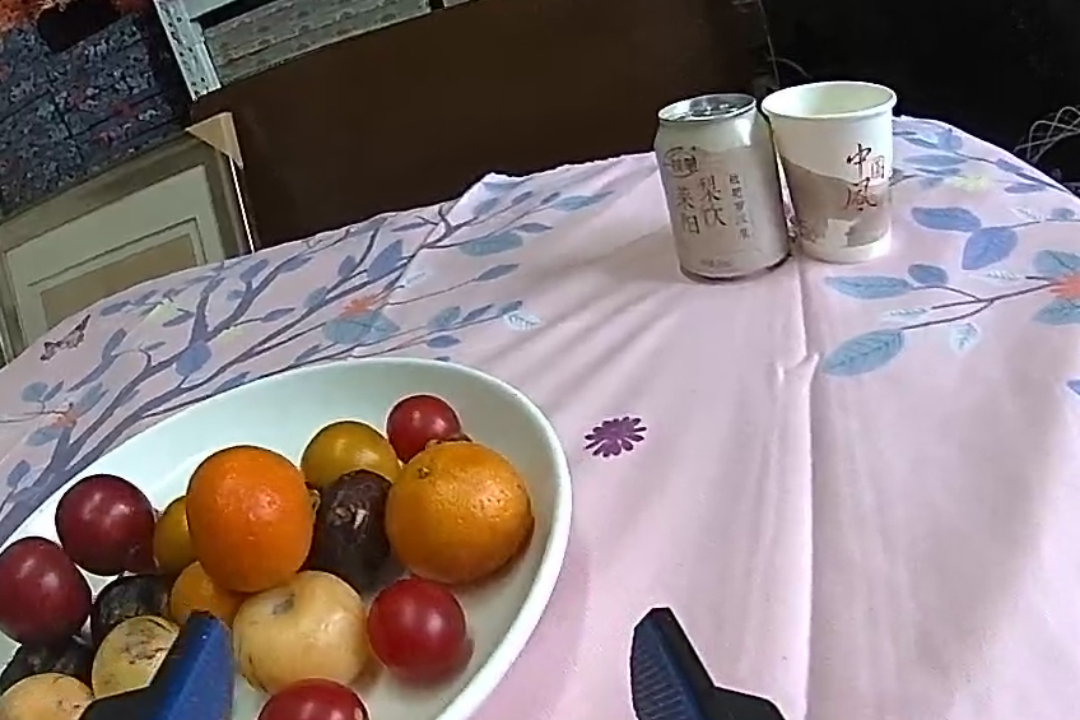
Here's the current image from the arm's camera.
(1) With 12 o'clock as straight ahead, which is closer to the direction of the yellow-orange round fruit located at (349, 445) for a viewer in front of the camera looking back at it: 9 o'clock or 3 o'clock?
Solution: 3 o'clock
(2) Compared with the left side of the image, does the right side show more or less of the paper cup?
Solution: More
(3) On a slide of this picture viewed from its printed side, which way from the orange fruit located at (462, 520) is the paper cup, left or right?
Solution: Right
